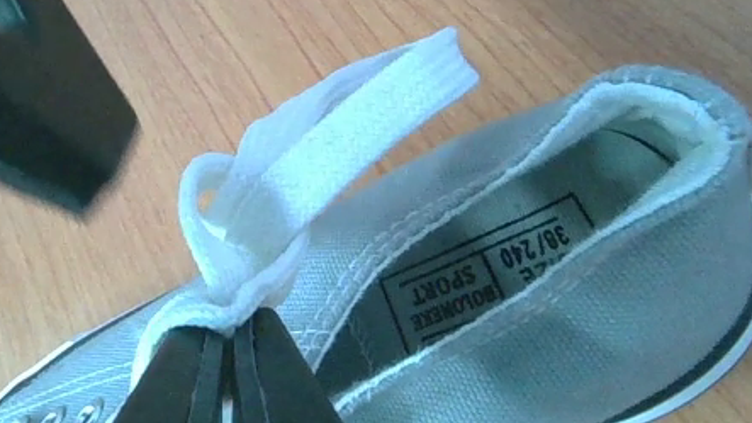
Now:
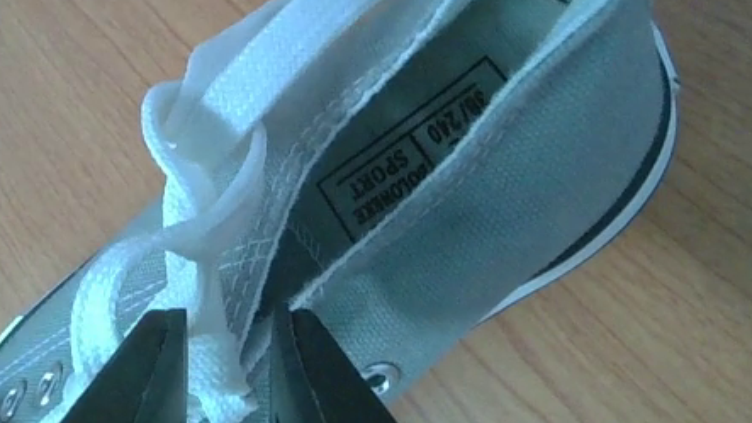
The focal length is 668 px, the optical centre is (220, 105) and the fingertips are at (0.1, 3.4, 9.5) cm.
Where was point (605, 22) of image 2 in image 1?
[701, 201]
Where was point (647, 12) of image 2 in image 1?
[749, 190]
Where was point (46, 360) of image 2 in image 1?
[89, 393]
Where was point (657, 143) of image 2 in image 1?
[742, 322]
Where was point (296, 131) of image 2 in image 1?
[371, 234]
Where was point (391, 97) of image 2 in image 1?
[470, 218]
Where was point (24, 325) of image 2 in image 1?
[73, 352]
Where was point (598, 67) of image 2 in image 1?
[687, 239]
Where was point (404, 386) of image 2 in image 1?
out of view
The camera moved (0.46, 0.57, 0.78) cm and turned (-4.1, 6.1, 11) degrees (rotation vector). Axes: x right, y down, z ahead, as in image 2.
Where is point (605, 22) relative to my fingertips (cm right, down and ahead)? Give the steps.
Same point in image 1: (701, 201)
Lens distortion: small
With the camera's turn undone = (701, 201) rotated by (4.1, -6.1, -11) degrees = (604, 68)
Parallax in y = 68 - 22 = 46 px
Pixels from centre = 68 - 105 = -37 px
Depth = (focal length * move down - pixels from centre * move ahead) / parallax = (668 * 0.57 - (-37) * 0.78) / 46 = (380.76 - (-28.86)) / 46 = 409.62 / 46 = 8.9 cm
Right of the camera = (x - centre x) * depth / focal length = (605 - 220) * 8.9 / 668 = 5.1 cm
Down from the camera = (y - centre y) * depth / focal length = (22 - 105) * 8.9 / 668 = -1.1 cm
Offset = (right, down, depth) - fingertips = (5.1, -1.1, 8.9) - (0.1, 3.4, 9.5) = (5.0, -4.5, -0.6) cm
Between the fingers? no
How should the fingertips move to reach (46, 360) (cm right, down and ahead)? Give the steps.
Same point in image 1: (89, 393)
Lens distortion: small
With the camera's turn undone = (89, 393) rotated by (4.1, -6.1, -11) degrees = (72, 370)
Parallax in x = 72 - 46 = 26 px
Pixels from centre = 72 - 220 = -148 px
Depth = (focal length * move right - pixels from centre * move ahead) / parallax = (668 * 0.46 - (-148) * 0.78) / 26 = (307.28 - (-115.44)) / 26 = 422.72 / 26 = 16.3 cm
Right of the camera = (x - centre x) * depth / focal length = (46 - 220) * 16.3 / 668 = -4.2 cm
Down from the camera = (y - centre y) * depth / focal length = (360 - 105) * 16.3 / 668 = 6.2 cm
Offset = (right, down, depth) - fingertips = (-4.2, 6.2, 16.3) - (0.1, 3.4, 9.5) = (-4.3, 2.8, 6.8) cm
Between the fingers? no
